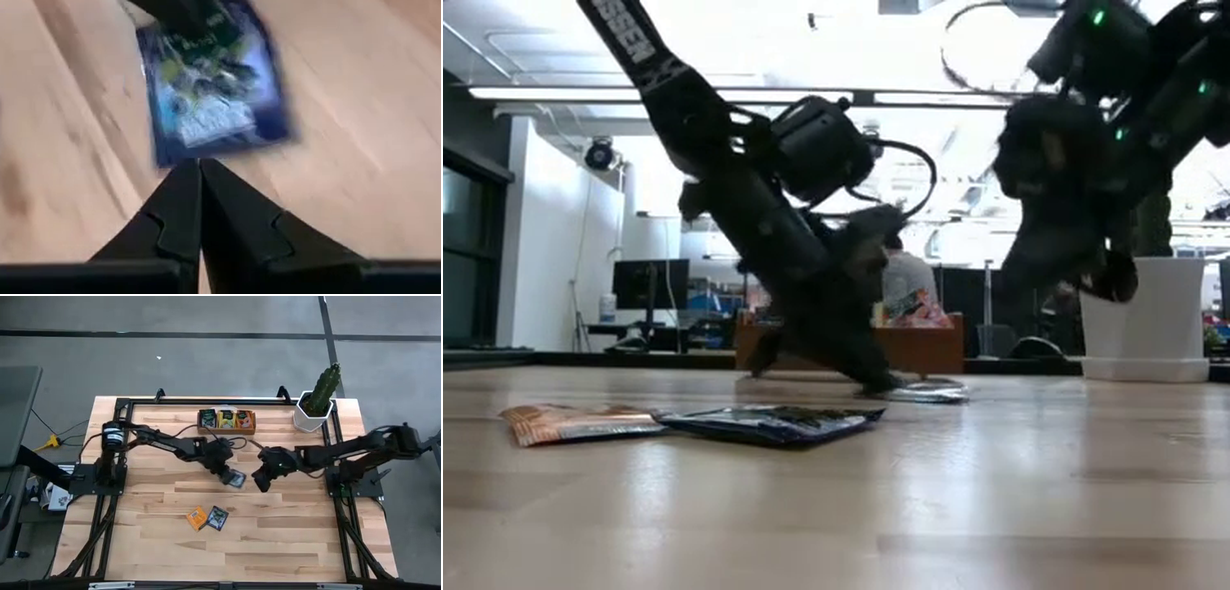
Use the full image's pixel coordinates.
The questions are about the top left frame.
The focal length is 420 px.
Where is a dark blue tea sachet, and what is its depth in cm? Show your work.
Position in the image: (215, 84)
Edges: (147, 85), (275, 57)
Apparent span = sqrt((275 - 147)**2 + (85 - 57)**2) = 131 px
Actual span ~ 6.2 cm
Depth = focal length * actual span / apparent span = 420 * 6.2 / 131 = 19.9 cm
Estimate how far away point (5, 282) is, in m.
0.034
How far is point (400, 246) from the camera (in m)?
0.143
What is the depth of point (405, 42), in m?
0.157
